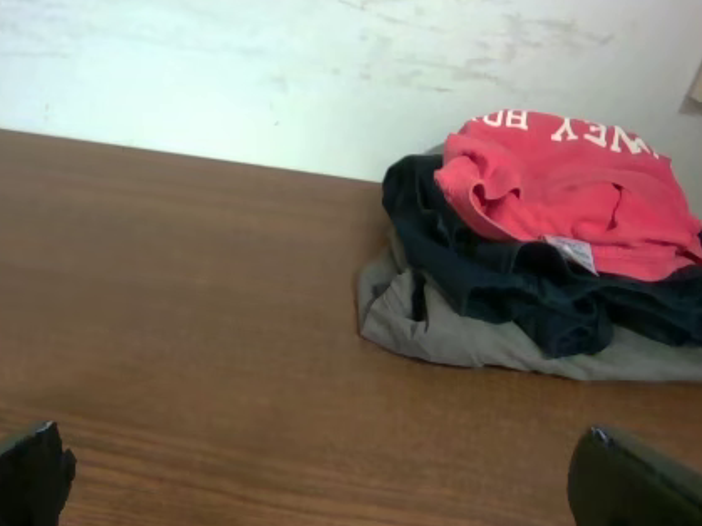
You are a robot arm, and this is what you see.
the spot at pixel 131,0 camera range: 53cm
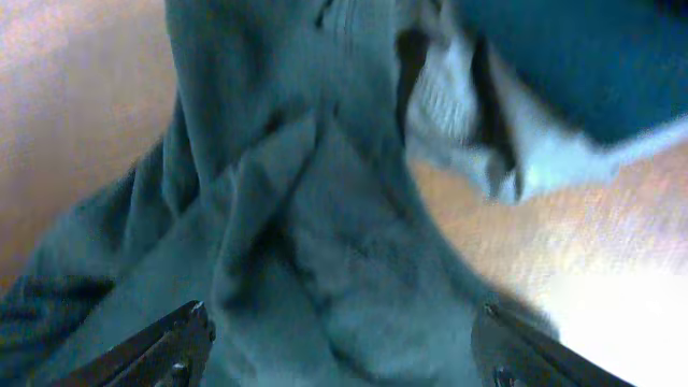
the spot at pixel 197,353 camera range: 9cm
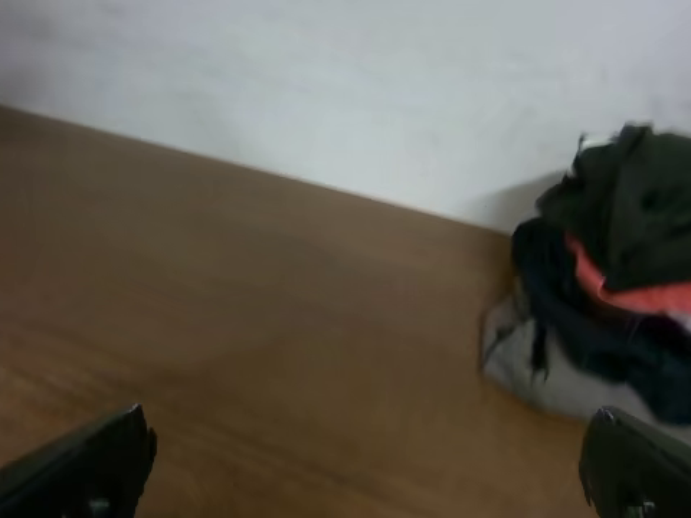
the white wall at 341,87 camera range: 58cm
